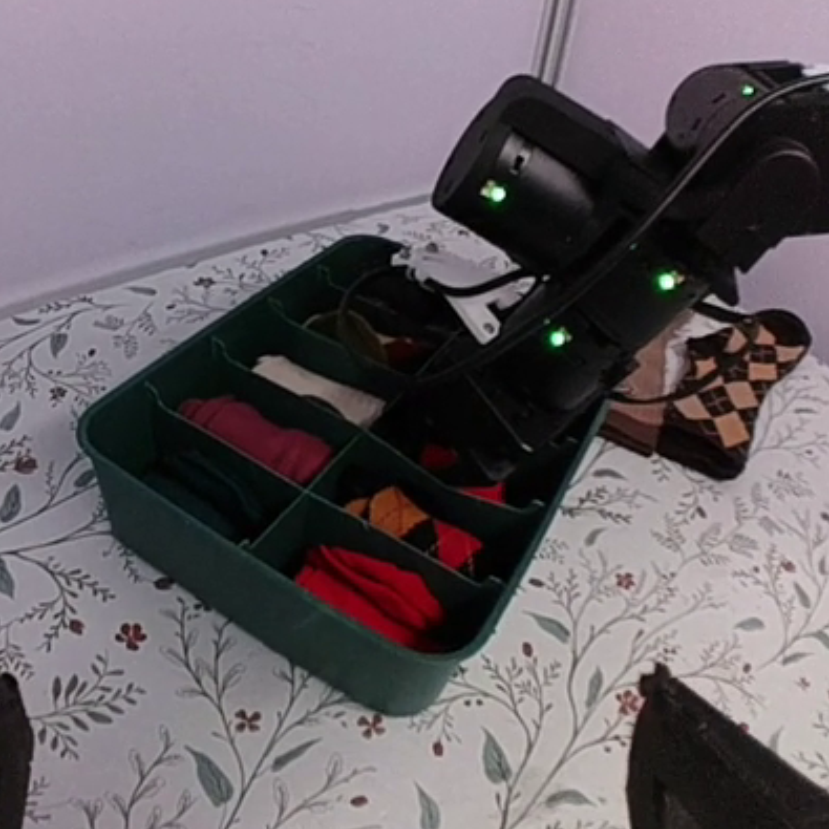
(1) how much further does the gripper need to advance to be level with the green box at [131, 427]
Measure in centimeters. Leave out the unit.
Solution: 28.0
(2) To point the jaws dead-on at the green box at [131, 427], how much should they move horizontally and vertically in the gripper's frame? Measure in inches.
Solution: 4.4 left, 4.6 down
